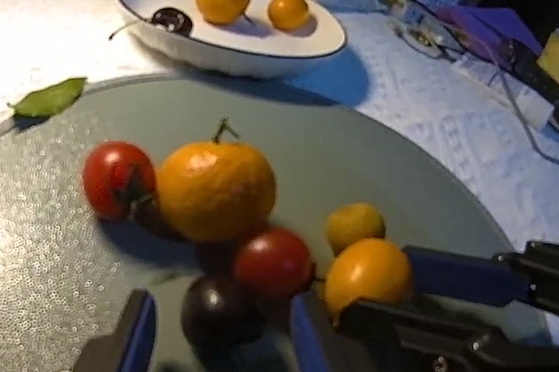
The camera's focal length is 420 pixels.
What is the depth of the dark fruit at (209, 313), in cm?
13.1
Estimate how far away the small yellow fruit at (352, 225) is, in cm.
17.5
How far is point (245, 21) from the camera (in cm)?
32.7
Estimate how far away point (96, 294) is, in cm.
14.2
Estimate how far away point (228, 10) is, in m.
0.292
